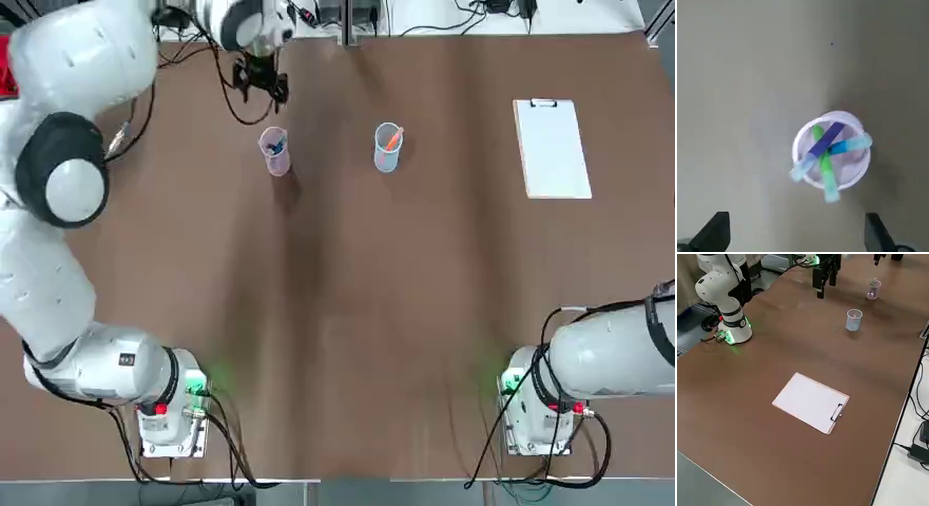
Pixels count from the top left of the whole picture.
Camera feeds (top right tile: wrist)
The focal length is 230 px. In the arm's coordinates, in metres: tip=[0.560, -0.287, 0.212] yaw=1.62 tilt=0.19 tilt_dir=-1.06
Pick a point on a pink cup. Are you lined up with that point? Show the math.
Pink cup: pixel (802, 137)
Where the gripper would land: (826, 155)
Offset right in the image: about -0.027 m
Offset up in the image: about 0.027 m
Image right, in the arm's axes = (cos(yaw), sin(yaw)) = (cos(1.62), sin(1.62)) = (-0.049, 0.999)
Image up, in the arm's axes = (-sin(yaw), cos(yaw)) = (-0.999, -0.049)
Move = offset right * image right + offset up * image up = -0.027 * (-0.049, 0.999) + 0.027 * (-0.999, -0.049) = (-0.026, -0.028) m
Target = tip + move = (0.560, -0.287) + (-0.026, -0.028) = (0.534, -0.315) m
Length of the move = sqrt((-0.026)^2 + (-0.028)^2) = 0.038 m
Lined up (within 0.02 m)? 0.038 >= 0.02, so no
